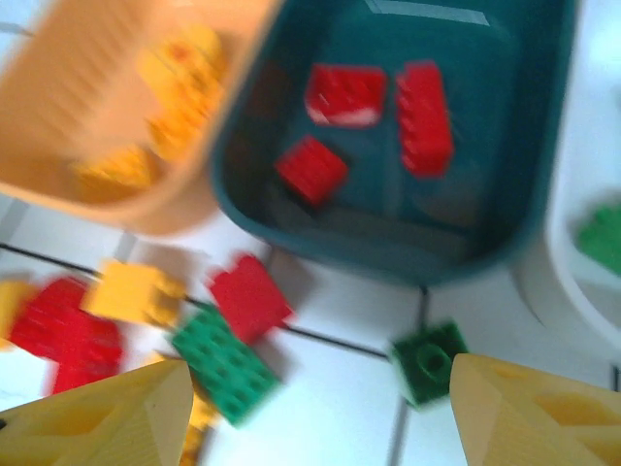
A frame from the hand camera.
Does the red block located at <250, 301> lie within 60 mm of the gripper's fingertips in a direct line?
No
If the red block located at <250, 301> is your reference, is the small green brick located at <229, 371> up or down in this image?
Down
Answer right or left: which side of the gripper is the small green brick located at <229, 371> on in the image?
Left
